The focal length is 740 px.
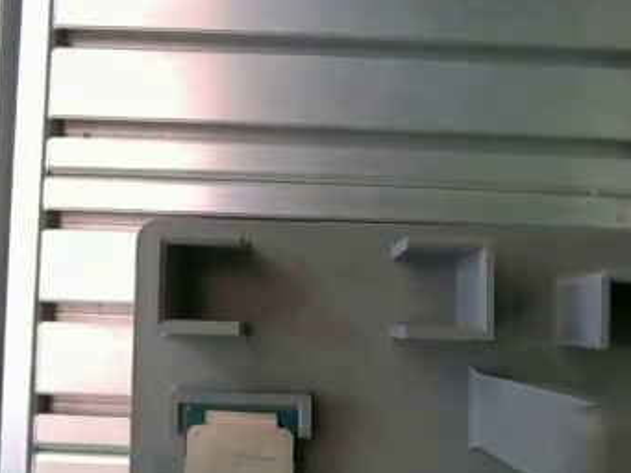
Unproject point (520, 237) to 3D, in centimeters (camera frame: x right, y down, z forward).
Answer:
(8.7, 0.1, 31.5)

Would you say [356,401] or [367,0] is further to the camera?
[367,0]

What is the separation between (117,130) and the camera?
1.060 ft

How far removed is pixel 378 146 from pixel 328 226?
4.3 centimetres

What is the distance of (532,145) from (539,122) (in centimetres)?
1.0

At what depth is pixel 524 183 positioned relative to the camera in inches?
12.78

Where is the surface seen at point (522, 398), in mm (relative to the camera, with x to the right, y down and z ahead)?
(69, 54, 243)

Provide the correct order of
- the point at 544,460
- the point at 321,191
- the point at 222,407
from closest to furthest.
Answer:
the point at 544,460
the point at 222,407
the point at 321,191

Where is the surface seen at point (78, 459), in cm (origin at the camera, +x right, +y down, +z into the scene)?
(-10.2, 9.6, 30.5)

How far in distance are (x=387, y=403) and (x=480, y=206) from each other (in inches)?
3.70

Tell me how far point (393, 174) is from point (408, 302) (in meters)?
0.056

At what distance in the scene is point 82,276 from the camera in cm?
31.4

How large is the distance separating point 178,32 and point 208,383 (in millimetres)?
154

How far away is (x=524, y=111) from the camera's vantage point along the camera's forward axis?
12.91 inches

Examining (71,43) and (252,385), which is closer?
(252,385)

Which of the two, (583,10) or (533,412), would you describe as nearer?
(533,412)

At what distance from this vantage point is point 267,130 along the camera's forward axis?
32.4cm

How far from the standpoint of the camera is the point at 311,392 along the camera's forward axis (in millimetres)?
304

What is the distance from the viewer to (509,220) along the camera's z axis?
0.322 m

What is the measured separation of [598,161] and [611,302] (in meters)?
0.063

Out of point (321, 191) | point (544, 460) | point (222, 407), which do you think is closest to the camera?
point (544, 460)

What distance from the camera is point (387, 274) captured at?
311 millimetres

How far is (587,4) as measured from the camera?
0.334 meters
